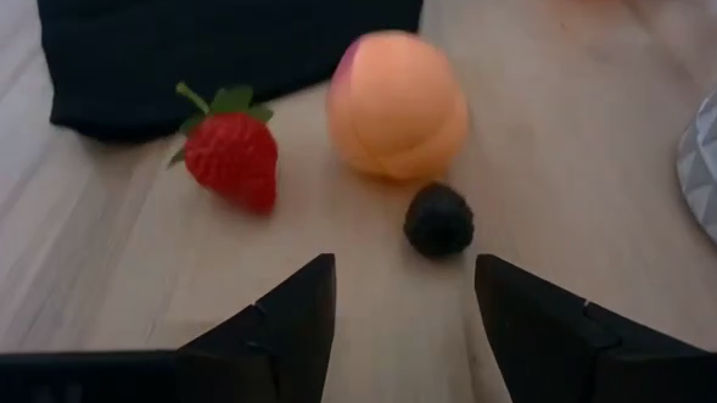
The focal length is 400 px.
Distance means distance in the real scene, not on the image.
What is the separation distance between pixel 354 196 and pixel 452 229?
1.70 inches

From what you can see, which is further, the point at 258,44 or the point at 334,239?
the point at 258,44

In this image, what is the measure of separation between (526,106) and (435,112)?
7.9 cm

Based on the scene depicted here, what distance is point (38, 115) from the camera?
182mm

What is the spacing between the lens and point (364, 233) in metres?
0.14

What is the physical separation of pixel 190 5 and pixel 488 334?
24.2 centimetres

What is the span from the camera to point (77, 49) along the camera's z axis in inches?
8.19

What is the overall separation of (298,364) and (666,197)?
0.16m

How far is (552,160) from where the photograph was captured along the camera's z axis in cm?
16.2

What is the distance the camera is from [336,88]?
134 millimetres

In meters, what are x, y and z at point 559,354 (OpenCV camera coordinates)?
(0.035, 0.027, 0.066)

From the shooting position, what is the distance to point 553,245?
13.7 centimetres

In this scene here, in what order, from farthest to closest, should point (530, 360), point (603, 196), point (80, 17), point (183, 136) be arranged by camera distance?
point (80, 17) > point (183, 136) > point (603, 196) > point (530, 360)

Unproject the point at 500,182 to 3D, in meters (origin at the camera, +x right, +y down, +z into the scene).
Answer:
(0.057, -0.008, 0.155)

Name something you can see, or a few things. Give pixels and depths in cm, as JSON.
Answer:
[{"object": "black cloth", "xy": [224, 46], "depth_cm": 20.8}, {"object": "tiny red strawberry", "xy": [230, 160], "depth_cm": 13.3}, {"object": "pale peach-coloured ball", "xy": [396, 104], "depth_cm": 12.4}, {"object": "small dark berry", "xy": [440, 220], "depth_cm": 12.3}]

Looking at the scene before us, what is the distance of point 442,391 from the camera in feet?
0.36

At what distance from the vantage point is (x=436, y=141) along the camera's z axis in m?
0.13

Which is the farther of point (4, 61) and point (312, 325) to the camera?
point (4, 61)
